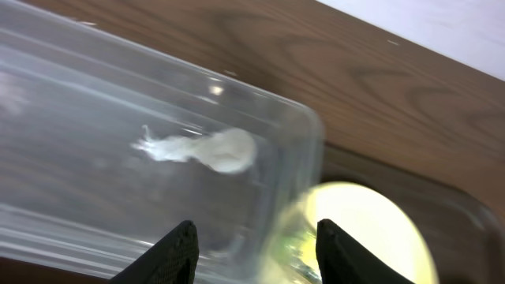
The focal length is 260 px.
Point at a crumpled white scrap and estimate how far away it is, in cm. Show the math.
Pixel: (213, 150)
Opposite edges: (133, 148), (256, 151)
Apparent size = sqrt((256 - 133)**2 + (151 - 148)**2) = 123 px
Physical size ~ 11.9 cm
Depth = focal length * physical size / apparent size = 260 * 11.9 / 123 = 25.2 cm
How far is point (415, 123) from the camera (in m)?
0.345
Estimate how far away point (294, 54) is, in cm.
32.7
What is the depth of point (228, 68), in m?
0.296
